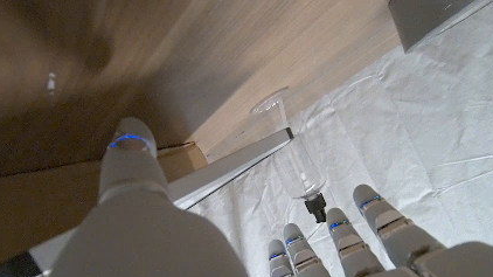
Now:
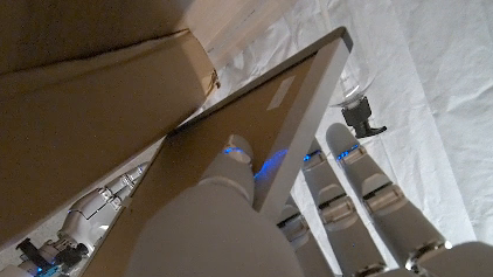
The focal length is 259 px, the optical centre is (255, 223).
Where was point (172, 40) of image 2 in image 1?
[181, 148]
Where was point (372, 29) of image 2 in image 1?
[334, 148]
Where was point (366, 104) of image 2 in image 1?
[321, 198]
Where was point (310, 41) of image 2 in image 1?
[288, 152]
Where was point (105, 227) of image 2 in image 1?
out of view
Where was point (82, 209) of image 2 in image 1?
hidden
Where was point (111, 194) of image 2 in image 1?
hidden
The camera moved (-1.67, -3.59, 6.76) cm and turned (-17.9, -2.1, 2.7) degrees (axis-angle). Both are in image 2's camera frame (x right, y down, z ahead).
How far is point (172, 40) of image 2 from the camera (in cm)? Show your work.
In image 1: (181, 148)
Lens distortion: small, but non-square pixels can throw off triangulation
Depth: about 23.9 cm
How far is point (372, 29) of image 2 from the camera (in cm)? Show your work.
In image 1: (334, 148)
Lens distortion: small, but non-square pixels can throw off triangulation
Depth: about 54.2 cm
